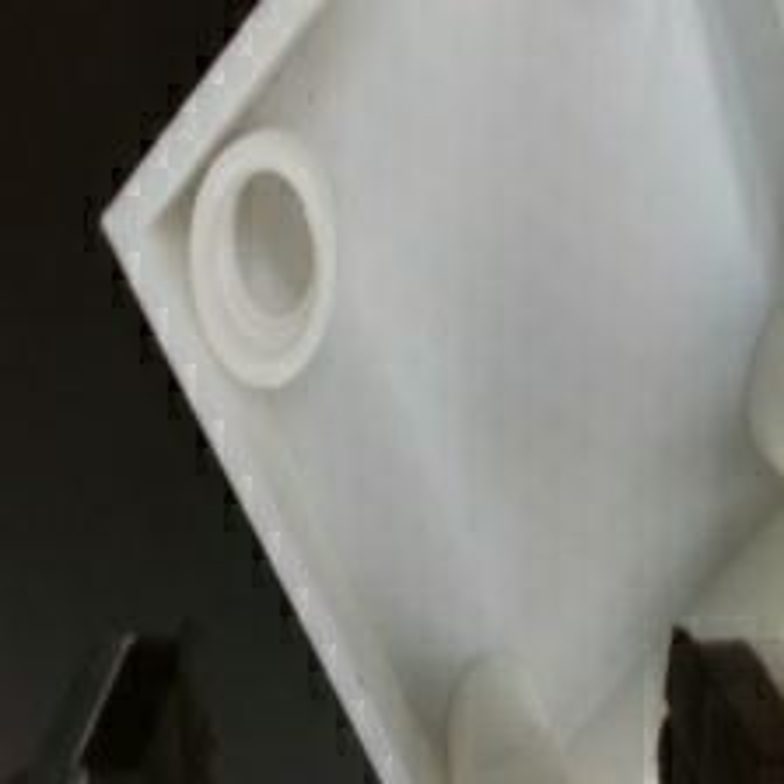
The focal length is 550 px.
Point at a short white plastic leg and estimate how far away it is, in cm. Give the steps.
Pixel: (498, 729)
Opposite edges: (449, 719), (544, 719)
Size in pixels = 544 − 449 = 95 px
Actual size ≈ 2.9 cm
Depth = focal length × actual size ÷ size in pixels = 550 × 2.9 ÷ 95 = 16.8 cm
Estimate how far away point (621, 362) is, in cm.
16.8
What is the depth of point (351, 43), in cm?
14.7
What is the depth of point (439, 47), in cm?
14.9
